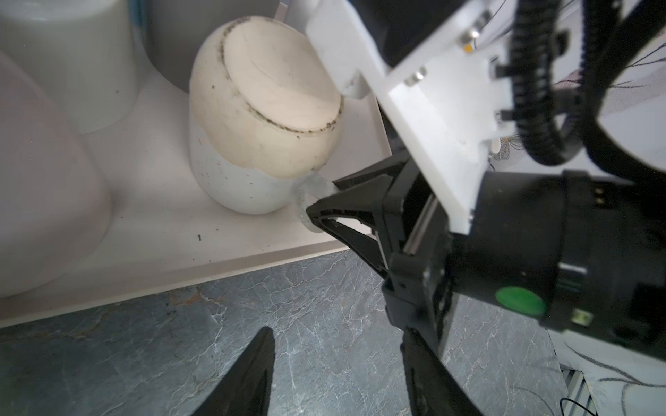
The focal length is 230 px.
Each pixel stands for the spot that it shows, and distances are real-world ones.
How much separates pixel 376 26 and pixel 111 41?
134 millimetres

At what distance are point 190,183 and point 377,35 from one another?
0.160 meters

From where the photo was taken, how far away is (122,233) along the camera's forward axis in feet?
0.462

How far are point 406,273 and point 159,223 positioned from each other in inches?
6.30

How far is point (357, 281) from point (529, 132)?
0.188 m

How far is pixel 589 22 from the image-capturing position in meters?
0.069

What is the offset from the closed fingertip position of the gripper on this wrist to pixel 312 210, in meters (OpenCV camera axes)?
(-0.019, -0.047, 0.067)

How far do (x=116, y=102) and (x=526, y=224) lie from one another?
22.2 cm

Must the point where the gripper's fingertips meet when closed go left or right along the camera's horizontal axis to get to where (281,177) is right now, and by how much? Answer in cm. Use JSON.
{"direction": "left", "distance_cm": 3.3}

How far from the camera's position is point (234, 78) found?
104mm

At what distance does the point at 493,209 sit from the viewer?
0.294 ft

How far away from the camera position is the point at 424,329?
0.310 feet

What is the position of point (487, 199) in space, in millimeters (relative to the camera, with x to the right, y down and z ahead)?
(58, -2, 92)

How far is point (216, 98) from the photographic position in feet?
0.346

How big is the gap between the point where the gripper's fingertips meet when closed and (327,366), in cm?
12.1

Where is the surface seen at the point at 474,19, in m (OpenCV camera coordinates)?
(0.035, -0.045, 0.060)

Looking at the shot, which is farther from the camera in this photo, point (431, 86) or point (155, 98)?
point (155, 98)

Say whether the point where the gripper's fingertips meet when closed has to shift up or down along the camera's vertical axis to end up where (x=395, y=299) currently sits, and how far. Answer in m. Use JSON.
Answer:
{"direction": "up", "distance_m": 0.017}

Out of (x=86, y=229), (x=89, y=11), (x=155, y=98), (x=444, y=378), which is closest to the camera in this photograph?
(x=444, y=378)

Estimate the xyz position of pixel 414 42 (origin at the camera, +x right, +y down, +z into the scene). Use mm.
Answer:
(21, -43, 66)

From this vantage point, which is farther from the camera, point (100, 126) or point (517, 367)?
point (517, 367)

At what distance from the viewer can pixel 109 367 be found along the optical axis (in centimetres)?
12.3

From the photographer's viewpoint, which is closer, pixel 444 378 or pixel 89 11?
pixel 444 378

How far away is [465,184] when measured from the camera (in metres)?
0.085

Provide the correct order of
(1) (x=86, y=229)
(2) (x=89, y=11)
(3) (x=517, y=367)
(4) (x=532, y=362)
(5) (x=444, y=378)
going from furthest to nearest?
(4) (x=532, y=362) > (3) (x=517, y=367) > (1) (x=86, y=229) > (2) (x=89, y=11) > (5) (x=444, y=378)

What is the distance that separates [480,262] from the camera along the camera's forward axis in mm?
90

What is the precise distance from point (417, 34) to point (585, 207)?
0.077 meters
